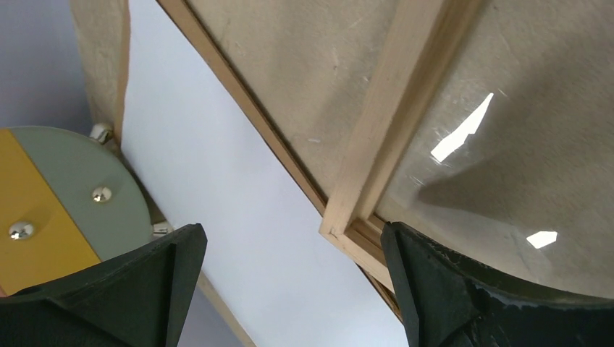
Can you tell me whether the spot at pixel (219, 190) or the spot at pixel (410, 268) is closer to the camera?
In the depth comparison of the spot at pixel (219, 190) and the spot at pixel (410, 268), the closer one is the spot at pixel (410, 268).

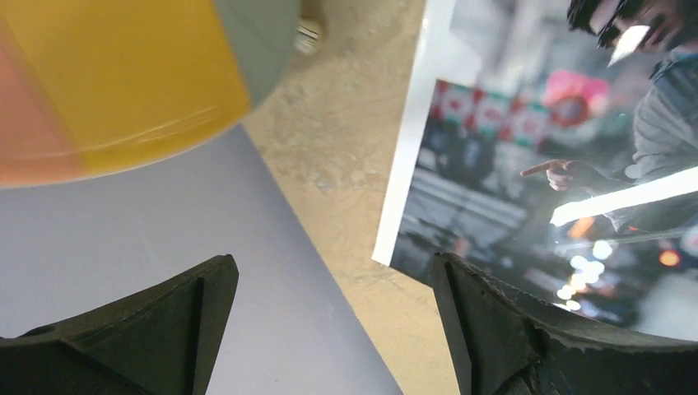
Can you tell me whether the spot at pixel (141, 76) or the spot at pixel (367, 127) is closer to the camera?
In the depth comparison of the spot at pixel (141, 76) and the spot at pixel (367, 127), the closer one is the spot at pixel (141, 76).

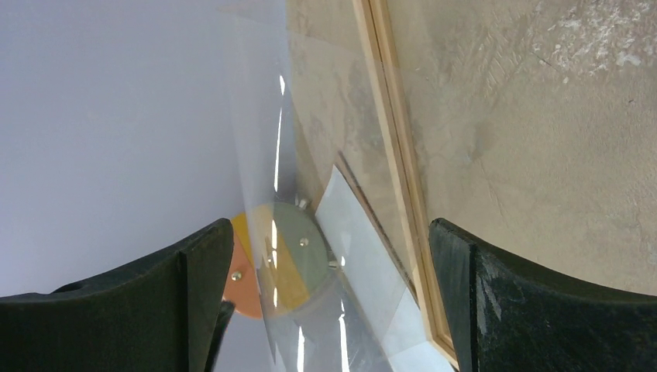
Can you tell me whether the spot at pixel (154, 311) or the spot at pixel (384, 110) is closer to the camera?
In the depth comparison of the spot at pixel (154, 311) and the spot at pixel (384, 110), the closer one is the spot at pixel (154, 311).

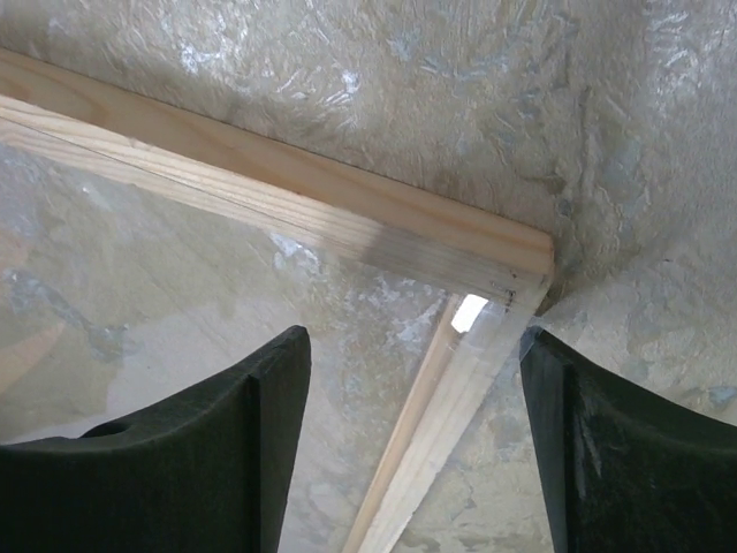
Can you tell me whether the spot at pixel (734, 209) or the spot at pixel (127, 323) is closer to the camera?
In the depth comparison of the spot at pixel (734, 209) and the spot at pixel (127, 323), the closer one is the spot at pixel (734, 209).

